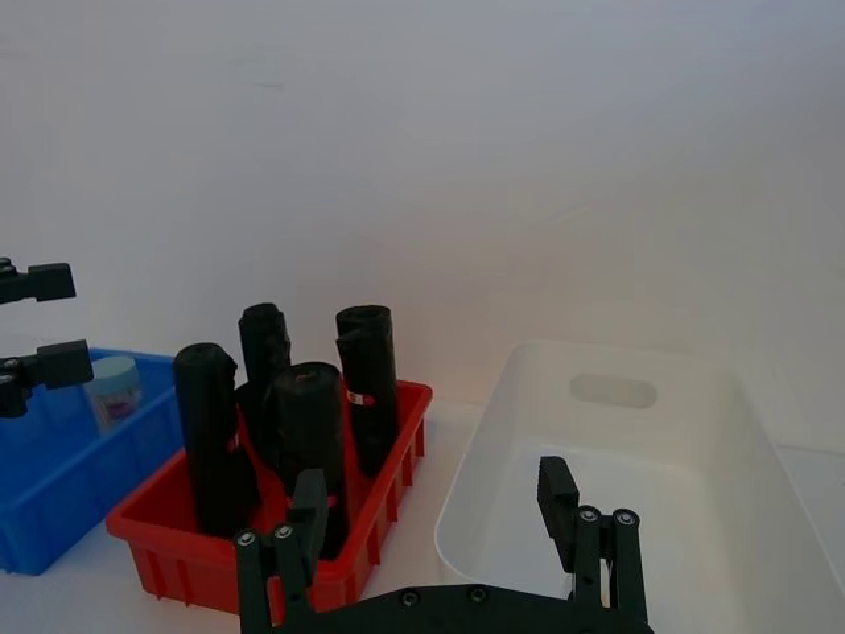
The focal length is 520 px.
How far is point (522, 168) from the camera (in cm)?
49.9
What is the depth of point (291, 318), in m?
0.64
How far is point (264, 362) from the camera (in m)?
0.45
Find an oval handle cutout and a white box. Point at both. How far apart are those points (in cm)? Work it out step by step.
Oval handle cutout: pixel (594, 388), depth ≈ 49.4 cm
White box: pixel (658, 435), depth ≈ 48.5 cm
Gap in the image plane ≈ 7.1 cm
Depth gap = 49.4 - 48.5 = 0.9 cm
Distance = √(gap in the image plane² + depth gap²) = √(7.1² + 0.9²) = 7.2 cm
